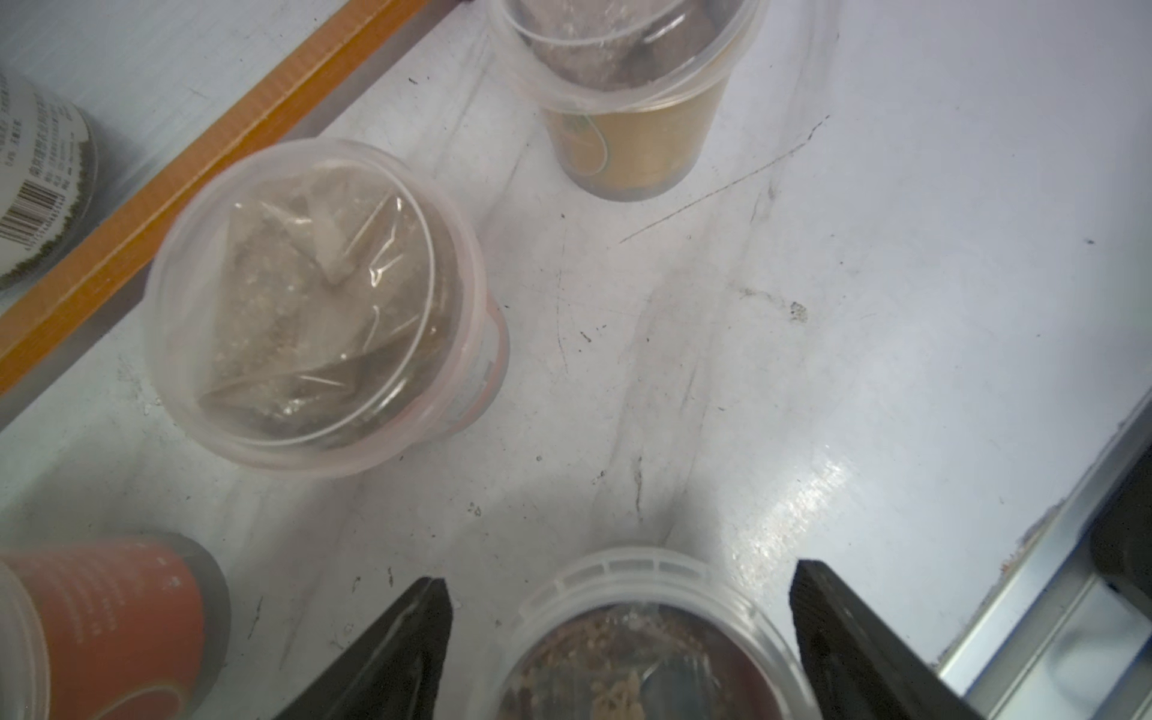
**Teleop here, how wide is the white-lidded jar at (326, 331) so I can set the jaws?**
7.4 cm.

